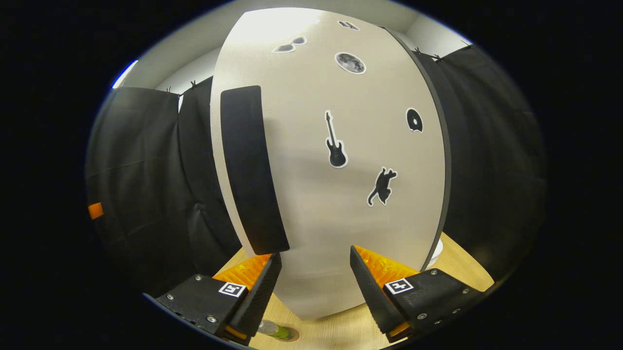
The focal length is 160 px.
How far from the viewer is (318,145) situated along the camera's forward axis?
0.136m

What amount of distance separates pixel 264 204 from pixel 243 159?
1.64 inches

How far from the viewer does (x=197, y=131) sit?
46.0 centimetres

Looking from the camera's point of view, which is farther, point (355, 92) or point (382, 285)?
point (355, 92)

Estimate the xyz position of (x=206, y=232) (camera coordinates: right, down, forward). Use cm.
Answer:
(-47.6, 27.3, 53.4)

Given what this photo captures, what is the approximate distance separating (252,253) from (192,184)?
0.565 m

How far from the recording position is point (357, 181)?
0.490 ft

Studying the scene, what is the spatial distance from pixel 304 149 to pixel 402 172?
120 mm

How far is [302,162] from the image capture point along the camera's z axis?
13.5 cm

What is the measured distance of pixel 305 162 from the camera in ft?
0.444

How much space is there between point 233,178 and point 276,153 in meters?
0.045

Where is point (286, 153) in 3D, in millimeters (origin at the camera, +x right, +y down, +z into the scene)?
(-22, -25, 131)

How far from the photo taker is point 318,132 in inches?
5.25

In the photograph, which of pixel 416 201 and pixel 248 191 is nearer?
pixel 248 191

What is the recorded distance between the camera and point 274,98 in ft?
0.393

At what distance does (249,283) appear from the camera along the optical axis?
0.081 m

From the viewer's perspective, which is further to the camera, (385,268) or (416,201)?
(416,201)
